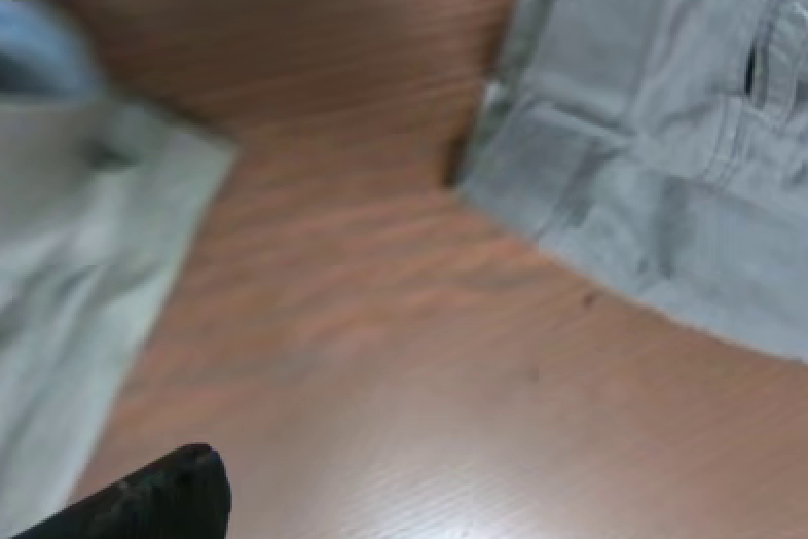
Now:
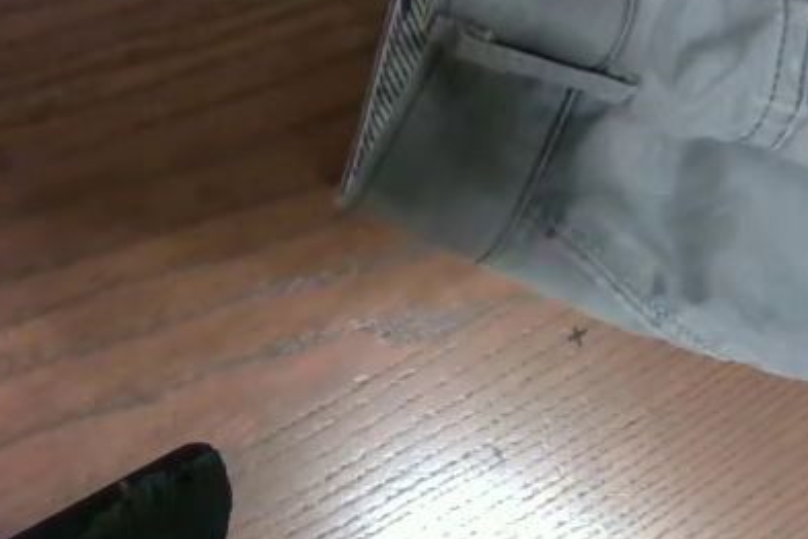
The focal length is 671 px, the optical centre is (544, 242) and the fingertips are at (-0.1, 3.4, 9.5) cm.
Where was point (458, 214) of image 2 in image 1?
[523, 208]
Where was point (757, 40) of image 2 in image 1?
[707, 117]
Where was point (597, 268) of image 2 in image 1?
[604, 251]
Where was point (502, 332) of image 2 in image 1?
[540, 293]
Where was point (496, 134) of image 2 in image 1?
[550, 162]
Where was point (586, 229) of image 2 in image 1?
[599, 225]
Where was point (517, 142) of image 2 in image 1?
[561, 168]
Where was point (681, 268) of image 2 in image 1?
[658, 257]
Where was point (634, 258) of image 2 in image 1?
[628, 247]
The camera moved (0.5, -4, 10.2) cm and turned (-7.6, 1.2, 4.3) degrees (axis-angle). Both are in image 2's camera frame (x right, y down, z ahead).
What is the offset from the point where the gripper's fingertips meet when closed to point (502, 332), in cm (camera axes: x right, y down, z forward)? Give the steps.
Same point in image 1: (540, 293)
Lens distortion: small
Without the rotation = (540, 293) rotated by (7.6, -1.2, -4.3) degrees = (526, 205)
Shift in y = 205 - 332 = -127 px
Pixels from centre = 205 - 242 = -37 px
Depth = (focal length × move down - pixels from centre × move ahead) / shift = (671 × (-4) - (-37) × 10.2) / (-127) = (-2684 - (-377.4)) / (-127) = -2306.6 / (-127) = 18.2 cm
Right of the camera = (x - centre x) × depth / focal length = (502 - 544) × 18.2 / 671 = -1.1 cm
Down from the camera = (y - centre y) × depth / focal length = (332 - 242) × 18.2 / 671 = 2.4 cm
Offset = (right, down, depth) - fingertips = (-1.1, 2.4, 18.2) - (-0.1, 3.4, 9.5) = (-1.0, -1.0, 8.7) cm
If I closed now, would that point be between the fingertips? no
